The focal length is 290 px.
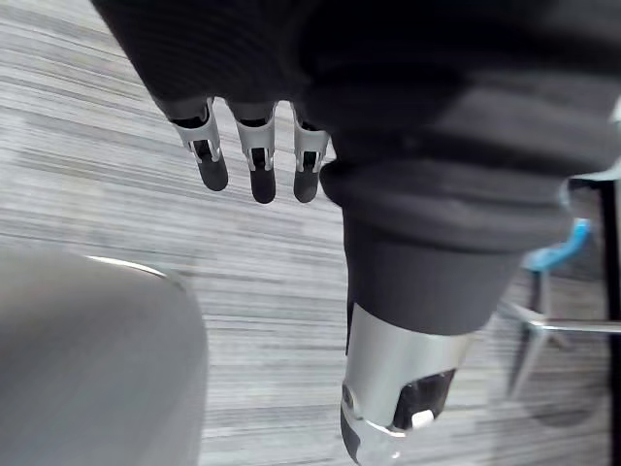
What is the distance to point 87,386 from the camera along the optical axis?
0.195m

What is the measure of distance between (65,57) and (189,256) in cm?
38.9

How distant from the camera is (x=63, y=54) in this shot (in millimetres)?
486

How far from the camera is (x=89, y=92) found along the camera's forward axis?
1.628 feet

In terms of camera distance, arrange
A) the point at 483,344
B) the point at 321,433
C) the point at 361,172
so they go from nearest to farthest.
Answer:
the point at 361,172 → the point at 321,433 → the point at 483,344

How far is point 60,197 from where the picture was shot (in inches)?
18.15

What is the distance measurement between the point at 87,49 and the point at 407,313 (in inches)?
27.38

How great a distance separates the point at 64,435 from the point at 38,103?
53.7 centimetres

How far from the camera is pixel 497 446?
0.811m

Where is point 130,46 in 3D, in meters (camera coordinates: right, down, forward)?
(-0.039, -0.041, 0.061)

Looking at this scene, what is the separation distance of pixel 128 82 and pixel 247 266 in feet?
1.287

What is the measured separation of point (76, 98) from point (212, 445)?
631 millimetres

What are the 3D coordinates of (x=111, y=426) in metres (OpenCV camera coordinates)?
(-0.143, 0.127, 0.201)

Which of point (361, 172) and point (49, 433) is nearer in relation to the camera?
point (361, 172)

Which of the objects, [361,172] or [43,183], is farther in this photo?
[43,183]

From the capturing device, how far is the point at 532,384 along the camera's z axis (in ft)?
2.967

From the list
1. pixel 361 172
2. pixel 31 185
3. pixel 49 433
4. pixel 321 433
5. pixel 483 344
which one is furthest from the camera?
pixel 483 344

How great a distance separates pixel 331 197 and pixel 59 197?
568 mm

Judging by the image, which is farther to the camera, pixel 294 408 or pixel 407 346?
pixel 294 408

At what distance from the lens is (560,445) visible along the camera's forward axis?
3.063 ft

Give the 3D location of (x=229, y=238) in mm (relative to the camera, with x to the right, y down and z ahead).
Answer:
(-172, -6, 565)

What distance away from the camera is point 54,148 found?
18.35 inches

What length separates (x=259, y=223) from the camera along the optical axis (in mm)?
594
